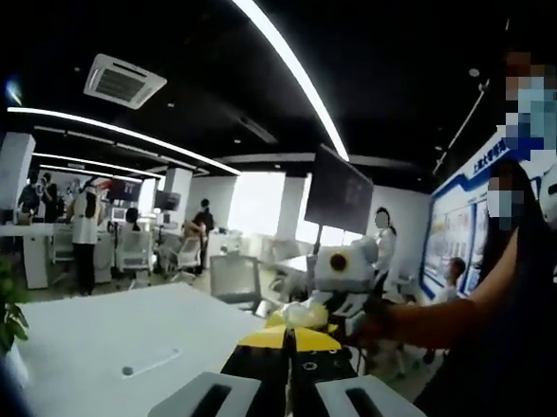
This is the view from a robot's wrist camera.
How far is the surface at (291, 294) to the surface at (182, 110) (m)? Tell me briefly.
Around 3.35 metres, point to point.
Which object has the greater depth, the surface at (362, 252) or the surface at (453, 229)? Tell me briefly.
The surface at (453, 229) is further away.
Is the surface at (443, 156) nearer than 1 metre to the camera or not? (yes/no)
No.
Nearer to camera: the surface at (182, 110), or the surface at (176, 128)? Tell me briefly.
The surface at (182, 110) is nearer the lens.
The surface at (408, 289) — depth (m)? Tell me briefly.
The surface at (408, 289) sits about 3.17 metres away.
